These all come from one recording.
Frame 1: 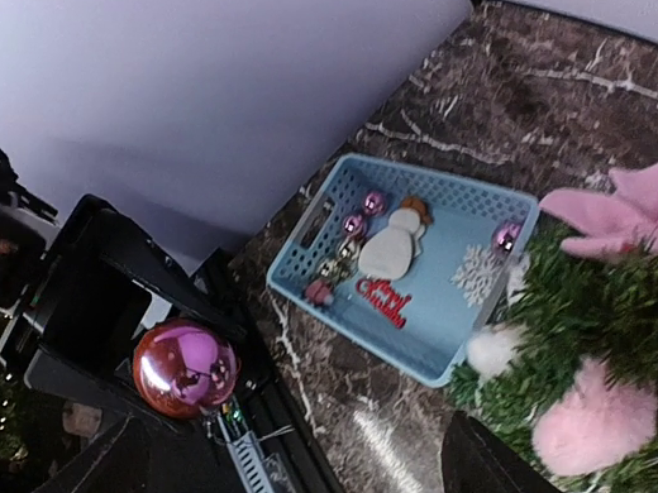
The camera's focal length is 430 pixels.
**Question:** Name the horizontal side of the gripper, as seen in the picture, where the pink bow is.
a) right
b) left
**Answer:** a

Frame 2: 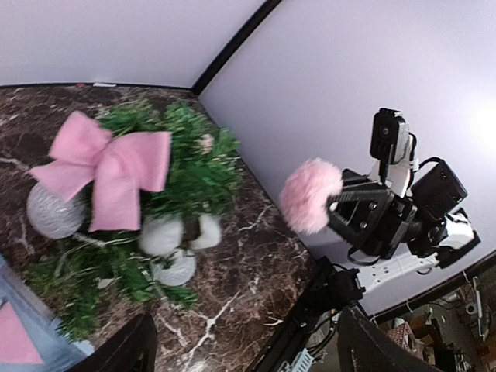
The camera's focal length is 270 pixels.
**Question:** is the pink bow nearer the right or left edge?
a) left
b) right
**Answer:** a

